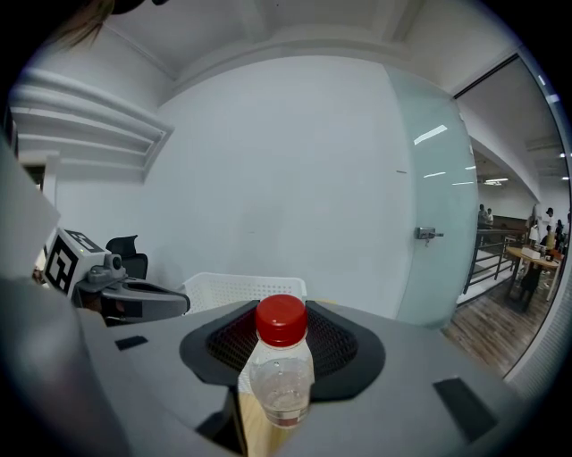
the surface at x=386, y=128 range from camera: 25.5 in.
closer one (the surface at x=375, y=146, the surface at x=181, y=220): The surface at x=375, y=146.
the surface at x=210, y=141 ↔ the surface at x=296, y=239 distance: 37.5 in.
